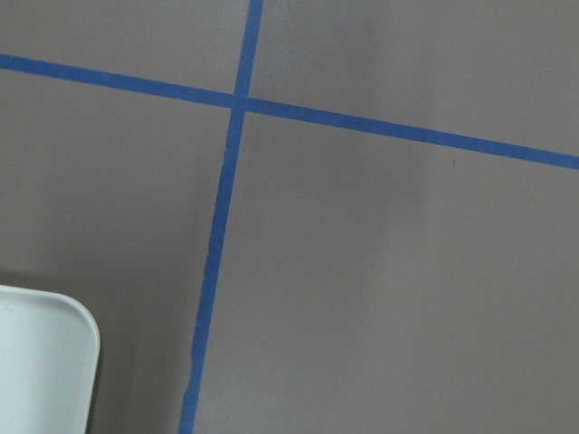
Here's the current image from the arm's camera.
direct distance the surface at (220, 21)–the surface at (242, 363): 9.6 in.
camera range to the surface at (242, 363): 11.6 in.
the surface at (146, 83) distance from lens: 11.6 in.
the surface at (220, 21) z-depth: 11.8 in.
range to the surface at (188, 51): 11.7 in.
